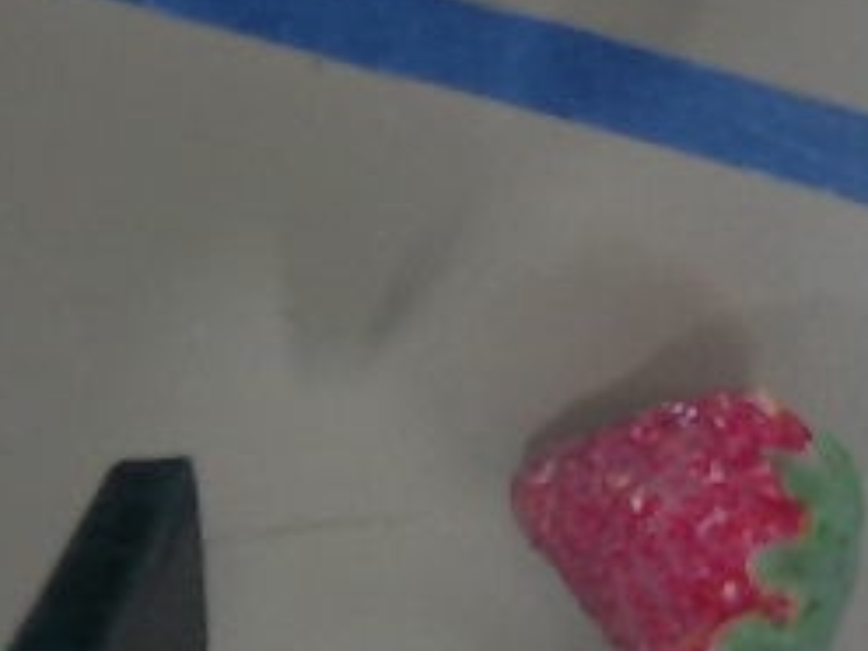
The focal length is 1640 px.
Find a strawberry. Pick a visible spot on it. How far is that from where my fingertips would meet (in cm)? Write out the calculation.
Where the fingertips would meet: pixel (662, 511), depth ≈ 15.9 cm
Strawberry: pixel (701, 519), depth ≈ 16.0 cm
Ahead = object depth - fingertip depth = 16.0 - 15.9 = 0.1 cm
Right of the fingertips ≈ 0.4 cm
Down from the fingertips ≈ 0.1 cm
Total distance = √(ahead² + right² + down²) = √(0.1² + 0.4² + 0.1²) = 0.4 cm
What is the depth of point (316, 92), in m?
0.16
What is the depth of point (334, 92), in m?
0.16
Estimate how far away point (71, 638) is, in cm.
11.5
